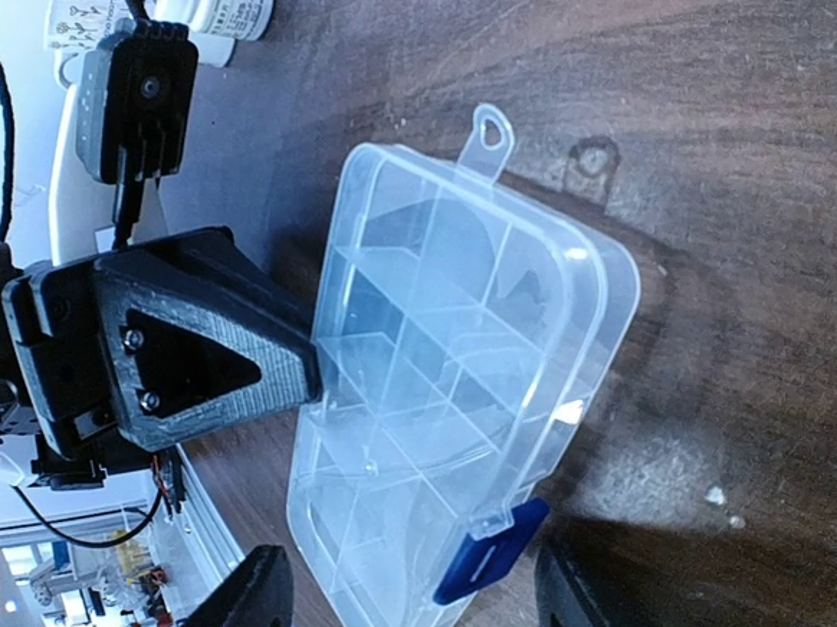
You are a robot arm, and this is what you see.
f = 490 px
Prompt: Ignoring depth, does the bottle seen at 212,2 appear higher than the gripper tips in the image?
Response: yes

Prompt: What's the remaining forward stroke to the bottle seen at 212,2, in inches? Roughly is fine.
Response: 6 in

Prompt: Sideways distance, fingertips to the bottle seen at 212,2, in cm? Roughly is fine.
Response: 8 cm to the left

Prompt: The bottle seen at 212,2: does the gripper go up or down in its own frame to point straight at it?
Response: up

